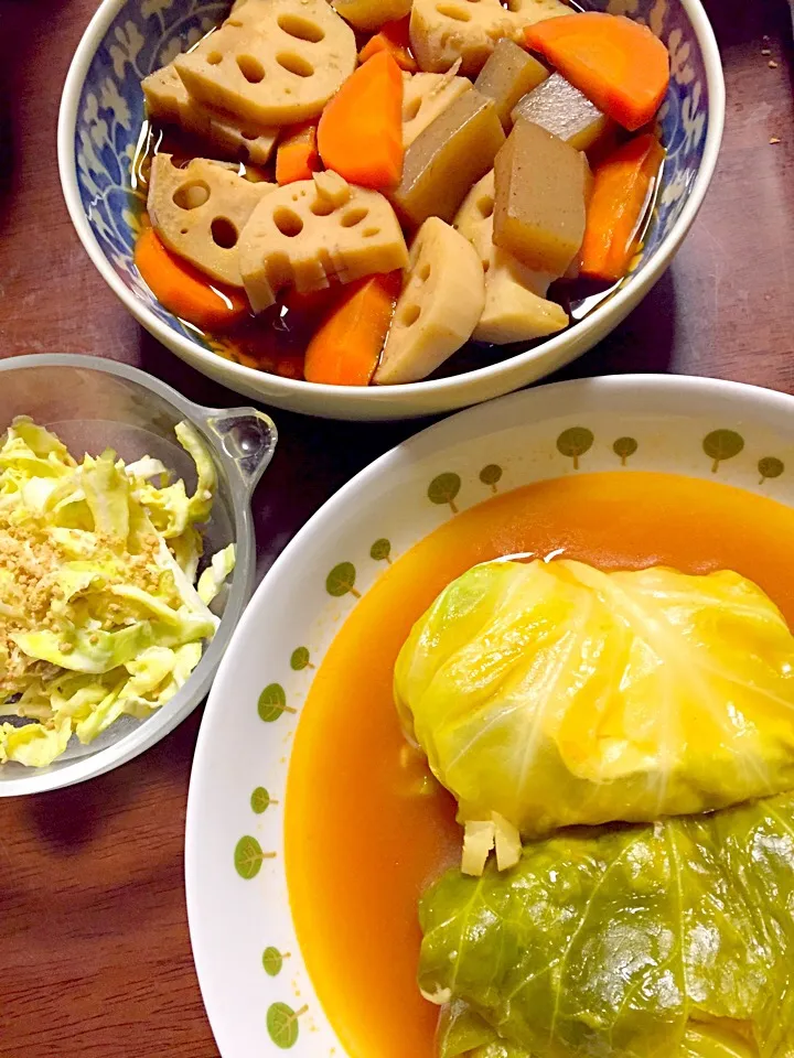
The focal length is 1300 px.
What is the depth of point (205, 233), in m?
0.315
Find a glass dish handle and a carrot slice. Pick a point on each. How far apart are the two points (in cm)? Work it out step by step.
Glass dish handle: pixel (245, 440), depth ≈ 32.0 cm
Carrot slice: pixel (619, 207), depth ≈ 31.0 cm
Difference across the image ≈ 10.6 cm
Depth difference = 32.0 - 31.0 = 1.0 cm
Straight-line distance = √(difference across the image² + depth difference²) = √(10.6² + 1.0²) = 10.6 cm
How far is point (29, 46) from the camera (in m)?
0.380
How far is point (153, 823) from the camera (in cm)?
32.5
